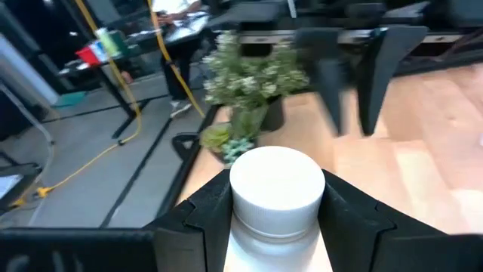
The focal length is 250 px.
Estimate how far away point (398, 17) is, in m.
0.185
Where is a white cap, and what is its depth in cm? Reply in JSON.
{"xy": [277, 180], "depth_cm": 9.8}
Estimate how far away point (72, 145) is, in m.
2.888
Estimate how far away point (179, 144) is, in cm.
58.7
